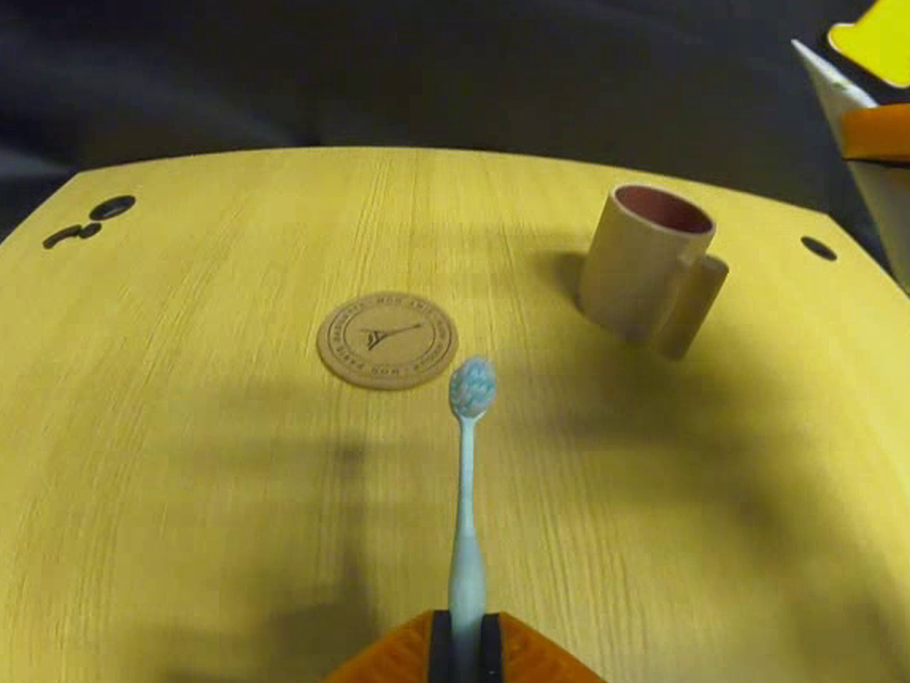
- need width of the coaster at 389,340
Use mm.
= 84
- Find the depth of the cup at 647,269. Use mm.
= 289
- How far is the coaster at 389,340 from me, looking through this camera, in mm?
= 299
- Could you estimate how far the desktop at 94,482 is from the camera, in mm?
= 205
